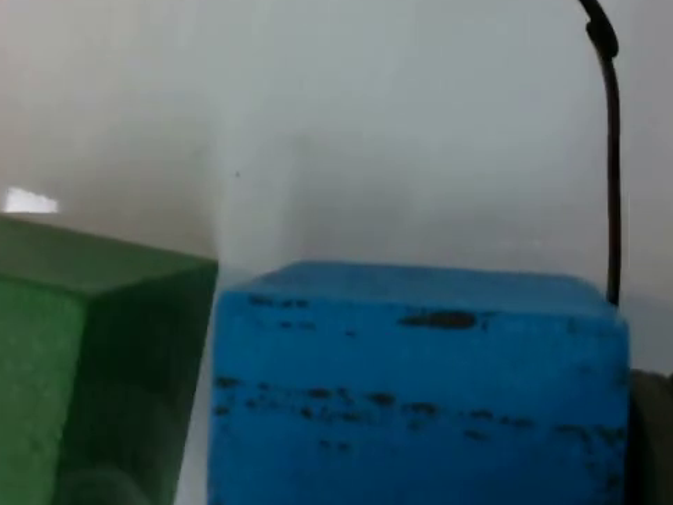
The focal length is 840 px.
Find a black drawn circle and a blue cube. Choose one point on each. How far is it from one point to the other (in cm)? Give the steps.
Black drawn circle: pixel (611, 166), depth ≈ 15.1 cm
Blue cube: pixel (417, 395), depth ≈ 10.0 cm
Difference across the image ≈ 4.9 cm
Depth difference = 15.1 − 10.0 = 5.1 cm
Distance = √(difference across the image² + depth difference²) = √(4.9² + 5.1²) = 7.1 cm
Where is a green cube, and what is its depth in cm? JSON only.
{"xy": [21, 361], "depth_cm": 11.5}
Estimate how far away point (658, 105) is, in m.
0.150
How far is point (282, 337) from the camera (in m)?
0.104
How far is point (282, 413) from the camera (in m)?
0.103
